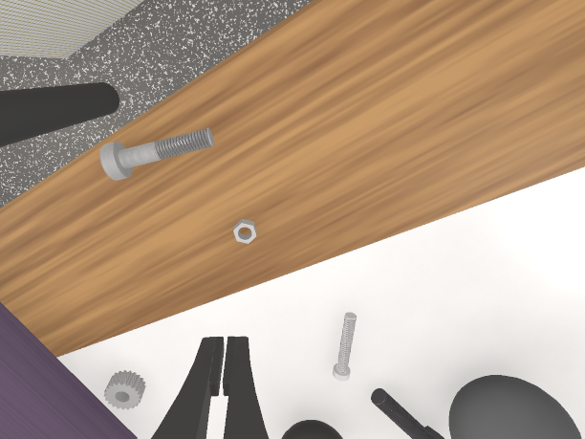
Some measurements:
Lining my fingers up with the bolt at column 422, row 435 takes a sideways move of 10.3 cm right.
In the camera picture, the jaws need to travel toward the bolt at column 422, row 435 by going down.
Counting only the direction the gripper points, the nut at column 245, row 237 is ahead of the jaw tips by 7.7 cm.
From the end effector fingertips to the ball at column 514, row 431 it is 15.5 cm.
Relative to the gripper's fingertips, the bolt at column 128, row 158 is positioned 4.4 cm left, 3.3 cm up and 6.9 cm forward.
